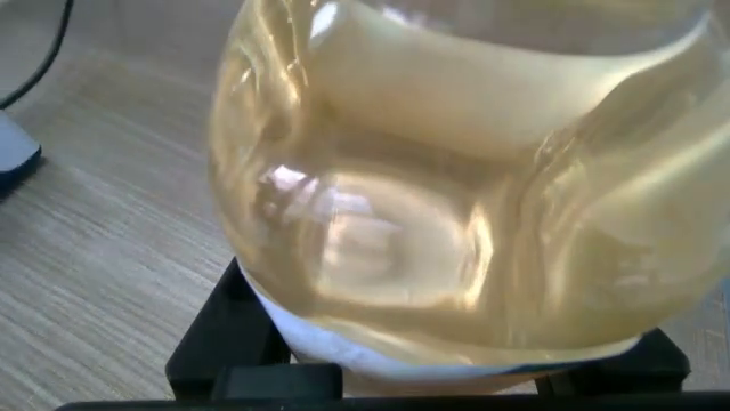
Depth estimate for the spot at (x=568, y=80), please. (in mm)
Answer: Along the camera's viewing axis, the spot at (x=568, y=80) is 210 millimeters out.
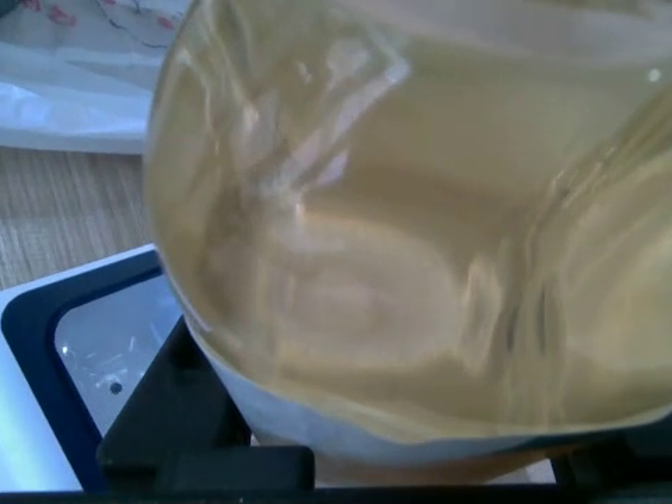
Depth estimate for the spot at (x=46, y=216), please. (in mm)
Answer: Along the camera's viewing axis, the spot at (x=46, y=216) is 233 millimeters out.
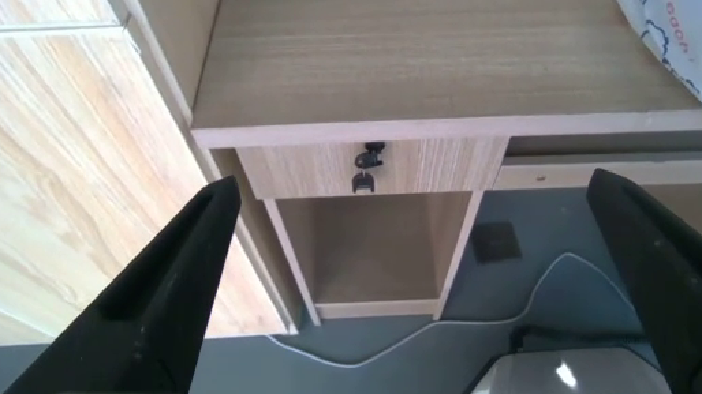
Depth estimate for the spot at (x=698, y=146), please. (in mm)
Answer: Along the camera's viewing axis, the spot at (x=698, y=146) is 530 millimeters out.
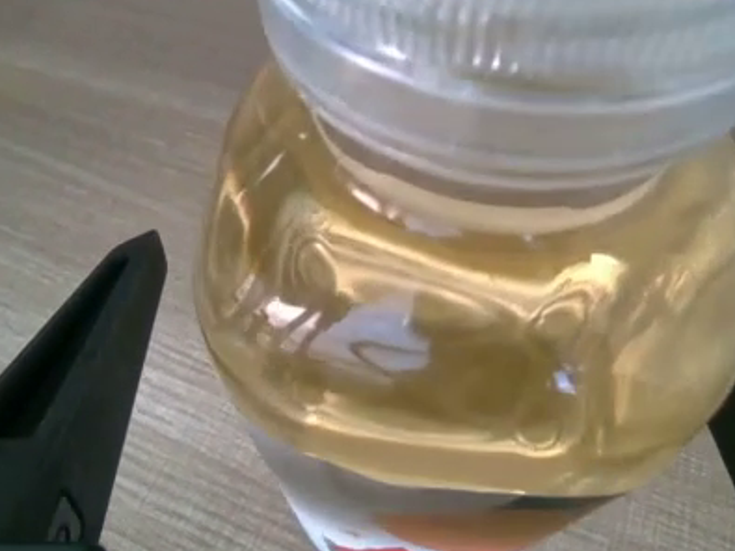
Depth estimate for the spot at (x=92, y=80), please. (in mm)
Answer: Along the camera's viewing axis, the spot at (x=92, y=80) is 311 millimeters out.
